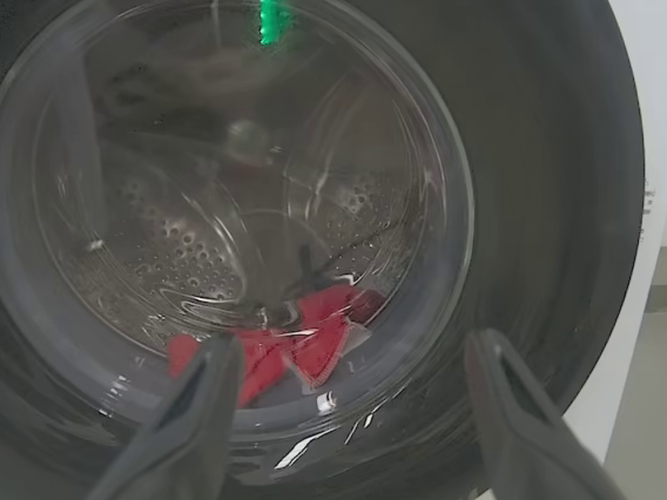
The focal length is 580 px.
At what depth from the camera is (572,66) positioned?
29.5 centimetres

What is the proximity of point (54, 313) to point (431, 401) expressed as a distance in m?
0.26

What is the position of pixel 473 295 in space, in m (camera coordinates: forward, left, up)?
(0.362, -0.090, -0.030)

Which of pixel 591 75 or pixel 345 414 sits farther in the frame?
pixel 345 414

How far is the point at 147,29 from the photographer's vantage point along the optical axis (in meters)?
0.32

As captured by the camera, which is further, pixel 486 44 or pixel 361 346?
pixel 361 346

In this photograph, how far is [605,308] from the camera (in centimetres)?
34.9

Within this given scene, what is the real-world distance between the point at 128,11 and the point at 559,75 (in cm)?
23.2

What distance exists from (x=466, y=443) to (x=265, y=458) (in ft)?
0.46

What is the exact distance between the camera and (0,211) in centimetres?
34.2

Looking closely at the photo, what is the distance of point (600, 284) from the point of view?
0.34 metres

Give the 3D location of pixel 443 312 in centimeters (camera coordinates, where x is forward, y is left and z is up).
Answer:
(39.4, -7.6, -4.4)

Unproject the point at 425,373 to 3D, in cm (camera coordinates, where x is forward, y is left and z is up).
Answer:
(39.0, -6.3, -8.6)

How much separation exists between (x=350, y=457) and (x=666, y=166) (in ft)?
0.94

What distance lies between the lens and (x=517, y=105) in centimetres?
30.8

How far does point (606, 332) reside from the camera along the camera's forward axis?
1.169 ft

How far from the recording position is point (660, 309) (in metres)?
1.21

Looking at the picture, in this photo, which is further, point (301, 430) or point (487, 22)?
point (301, 430)

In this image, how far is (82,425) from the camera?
1.236 feet

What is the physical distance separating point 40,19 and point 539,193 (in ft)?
0.92

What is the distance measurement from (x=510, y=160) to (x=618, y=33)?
0.08 m
